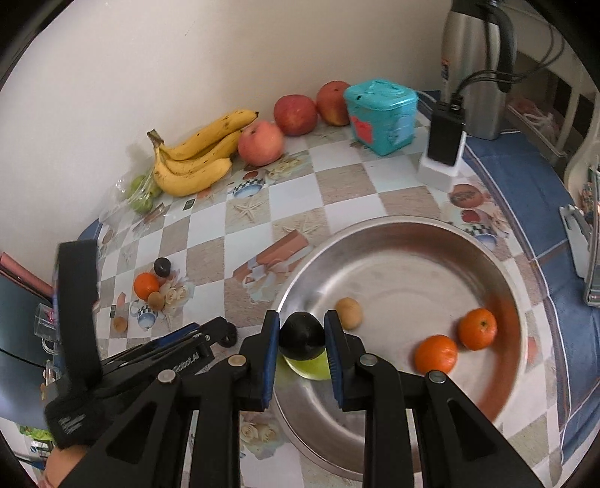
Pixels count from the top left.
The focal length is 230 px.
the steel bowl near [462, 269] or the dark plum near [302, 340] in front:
The dark plum.
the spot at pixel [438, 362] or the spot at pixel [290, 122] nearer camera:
The spot at pixel [438, 362].
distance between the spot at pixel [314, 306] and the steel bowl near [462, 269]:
15.2 cm.
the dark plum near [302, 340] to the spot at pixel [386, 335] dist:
11.2 cm.
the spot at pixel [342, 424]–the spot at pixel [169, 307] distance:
25.5 cm.
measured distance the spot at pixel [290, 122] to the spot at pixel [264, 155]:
7.7 cm.
